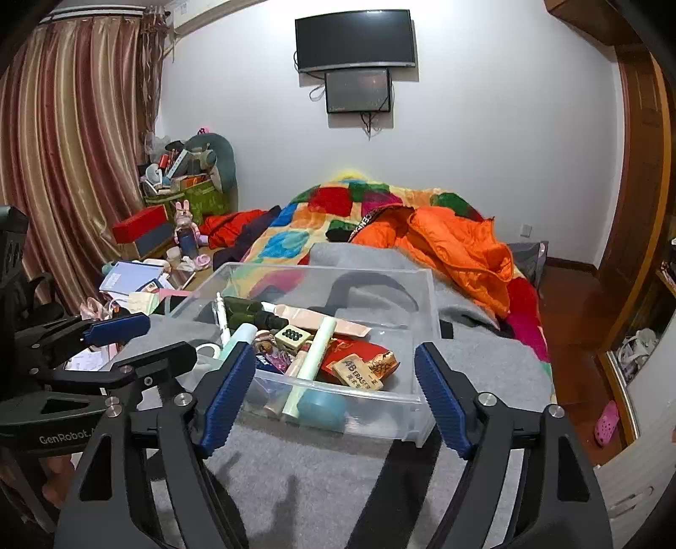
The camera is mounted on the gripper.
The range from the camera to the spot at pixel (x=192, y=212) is 1.52 m.
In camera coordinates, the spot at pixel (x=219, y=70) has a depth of 1.33 m.
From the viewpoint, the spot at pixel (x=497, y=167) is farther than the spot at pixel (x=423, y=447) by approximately 1.18 m.
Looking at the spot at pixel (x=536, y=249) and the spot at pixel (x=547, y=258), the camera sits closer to the spot at pixel (x=536, y=249).
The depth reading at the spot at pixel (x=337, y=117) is 1.45 m.
